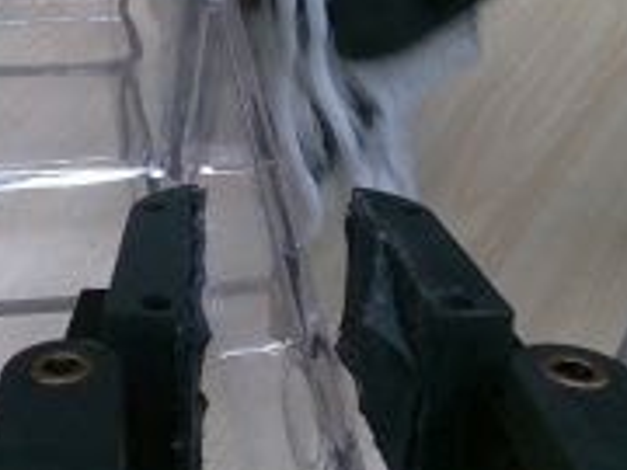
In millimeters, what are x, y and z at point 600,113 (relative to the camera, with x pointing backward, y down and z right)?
(-310, -48, 110)

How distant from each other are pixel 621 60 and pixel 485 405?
0.937 ft

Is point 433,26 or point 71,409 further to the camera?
point 433,26

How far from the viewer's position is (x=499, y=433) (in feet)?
0.260

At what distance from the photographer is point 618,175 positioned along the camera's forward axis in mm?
294

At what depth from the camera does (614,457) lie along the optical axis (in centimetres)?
6.4

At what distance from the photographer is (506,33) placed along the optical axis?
12.83 inches

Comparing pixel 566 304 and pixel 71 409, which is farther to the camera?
pixel 566 304

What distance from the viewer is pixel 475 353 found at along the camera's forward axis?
78 mm

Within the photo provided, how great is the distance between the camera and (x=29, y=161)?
248 millimetres

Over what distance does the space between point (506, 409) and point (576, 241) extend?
0.694 feet

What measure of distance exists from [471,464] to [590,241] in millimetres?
210

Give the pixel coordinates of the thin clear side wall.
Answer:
(294, 322)

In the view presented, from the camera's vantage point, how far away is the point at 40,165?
249 millimetres

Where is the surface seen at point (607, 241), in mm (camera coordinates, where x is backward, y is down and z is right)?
(-277, 2, 100)

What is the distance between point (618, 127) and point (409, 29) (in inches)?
7.67

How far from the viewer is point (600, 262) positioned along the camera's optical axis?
27.1 centimetres

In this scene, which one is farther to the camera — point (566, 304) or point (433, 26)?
point (566, 304)
